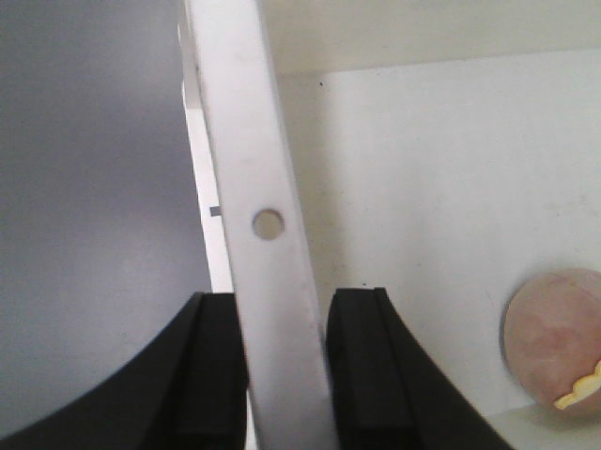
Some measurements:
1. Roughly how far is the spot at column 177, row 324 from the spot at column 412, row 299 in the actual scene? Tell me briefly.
About 24.8 cm apart.
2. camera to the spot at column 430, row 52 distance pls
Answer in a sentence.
That's 33.2 cm.
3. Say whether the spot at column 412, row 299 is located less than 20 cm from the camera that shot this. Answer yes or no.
no
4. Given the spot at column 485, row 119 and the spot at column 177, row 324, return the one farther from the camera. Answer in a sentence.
The farther one is the spot at column 485, row 119.
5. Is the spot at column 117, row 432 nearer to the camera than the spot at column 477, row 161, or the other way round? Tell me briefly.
Looks like the spot at column 117, row 432.
